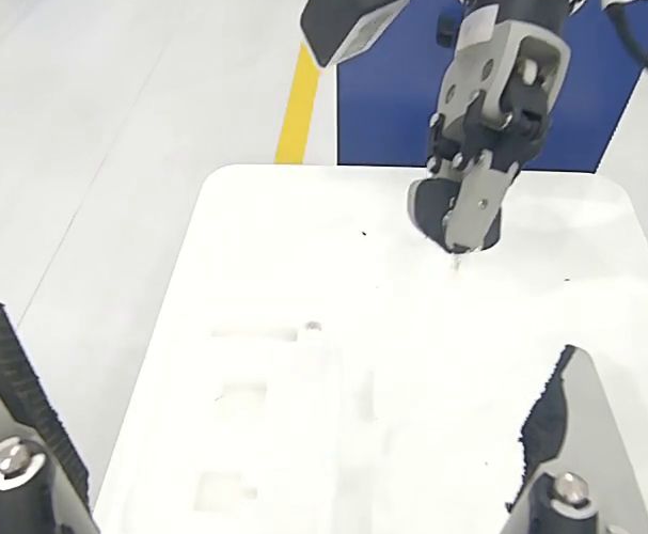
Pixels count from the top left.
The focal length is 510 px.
> What is the direct line distance between the foam tray located at (237, 446) and the spot at pixel (114, 393) (cm)? Digits only.
84.9
> Less than 100 cm between the lens and the foam tray located at (237, 446)?
yes
> Judging by depth only, is the spot at pixel (35, 480) nearer to the viewer than the spot at pixel (114, 393)?
yes
> Hey, which is nearer the camera, the spot at pixel (253, 13) or the spot at pixel (180, 270)?
spot at pixel (180, 270)
> Between the spot at pixel (124, 361) and the spot at pixel (350, 409), which is further from where the shot was taken?
spot at pixel (124, 361)
